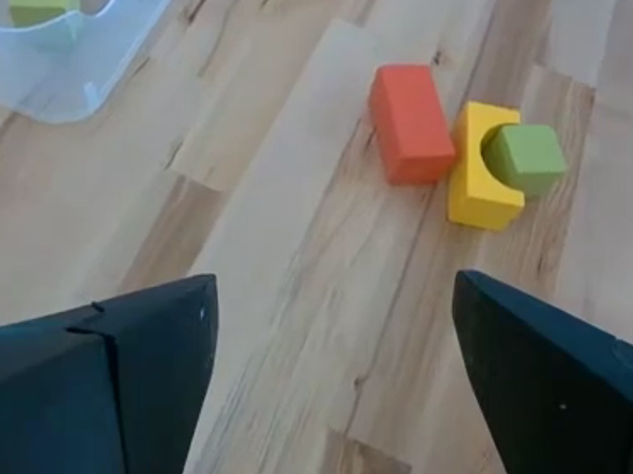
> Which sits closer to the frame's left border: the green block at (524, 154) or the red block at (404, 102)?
The red block.
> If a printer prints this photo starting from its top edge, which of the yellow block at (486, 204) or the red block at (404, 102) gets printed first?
The red block.
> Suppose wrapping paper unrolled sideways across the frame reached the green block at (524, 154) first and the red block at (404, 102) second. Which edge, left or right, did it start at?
Right.
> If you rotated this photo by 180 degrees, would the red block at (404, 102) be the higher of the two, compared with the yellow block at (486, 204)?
No.
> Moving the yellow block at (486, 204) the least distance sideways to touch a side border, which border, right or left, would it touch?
Right.
